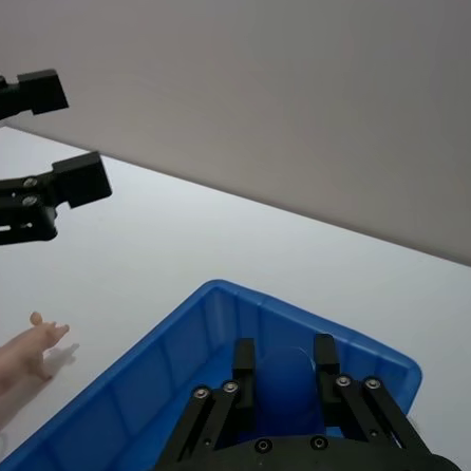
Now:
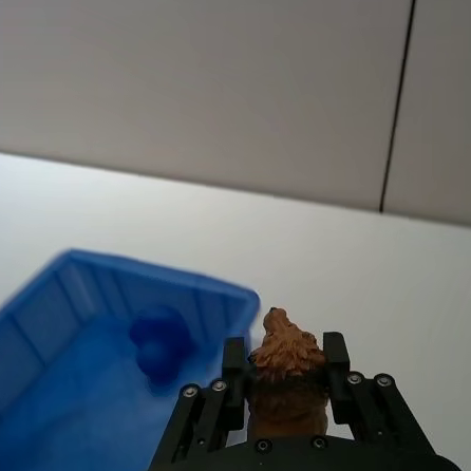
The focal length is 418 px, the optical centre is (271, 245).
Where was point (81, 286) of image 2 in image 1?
[219, 316]
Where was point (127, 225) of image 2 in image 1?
[253, 254]
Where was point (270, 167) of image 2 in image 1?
[407, 216]
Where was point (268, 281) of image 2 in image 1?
[403, 341]
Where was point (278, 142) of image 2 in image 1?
[422, 192]
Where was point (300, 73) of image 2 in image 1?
[466, 125]
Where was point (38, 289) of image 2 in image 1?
[186, 316]
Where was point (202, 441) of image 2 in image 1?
on the gripper
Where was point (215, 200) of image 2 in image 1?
[343, 241]
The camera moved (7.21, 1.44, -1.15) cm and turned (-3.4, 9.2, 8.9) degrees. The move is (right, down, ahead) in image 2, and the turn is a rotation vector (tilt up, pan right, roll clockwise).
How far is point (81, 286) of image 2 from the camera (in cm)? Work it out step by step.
In image 1: (219, 316)
Lens distortion: small
Corrected for the turn = (219, 316) rotated by (3.4, -9.2, -8.9) degrees = (160, 305)
Shift in x = 160 - 81 = 79 px
Pixels from centre = 160 - 271 = -111 px
Depth = (focal length * move right - pixels from centre * move ahead) / shift = (418 * 7.21 - (-111) * (-1.15)) / 79 = (3013.78 - 127.65) / 79 = 2886.13 / 79 = 36.5 cm
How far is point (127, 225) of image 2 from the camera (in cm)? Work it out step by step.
In image 1: (253, 254)
Lens distortion: small
Corrected for the turn = (253, 254) rotated by (3.4, -9.2, -8.9) degrees = (185, 237)
Shift in x = 185 - 127 = 58 px
Pixels from centre = 185 - 271 = -86 px
Depth = (focal length * move right - pixels from centre * move ahead) / shift = (418 * 7.21 - (-86) * (-1.15)) / 58 = (3013.78 - 98.9) / 58 = 2914.88 / 58 = 50.3 cm
